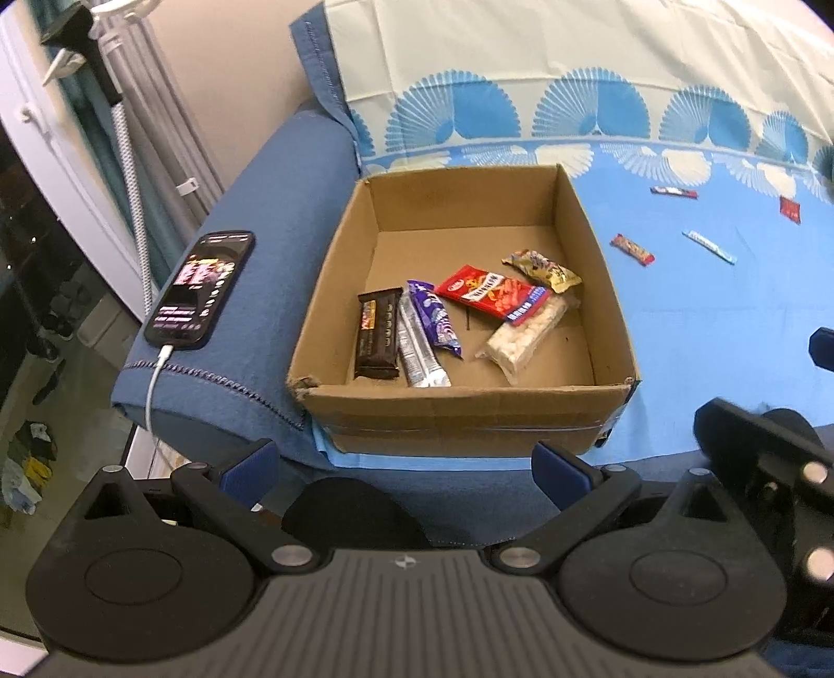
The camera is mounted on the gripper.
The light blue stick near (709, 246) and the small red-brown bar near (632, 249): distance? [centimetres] 16.0 cm
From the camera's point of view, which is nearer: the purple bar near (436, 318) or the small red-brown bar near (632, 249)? the purple bar
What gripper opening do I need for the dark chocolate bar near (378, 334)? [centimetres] 4.5 cm
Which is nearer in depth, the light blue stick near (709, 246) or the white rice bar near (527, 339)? the white rice bar
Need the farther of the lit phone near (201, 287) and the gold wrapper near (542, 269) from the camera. the gold wrapper
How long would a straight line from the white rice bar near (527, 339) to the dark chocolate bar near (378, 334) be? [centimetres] 16.0 cm
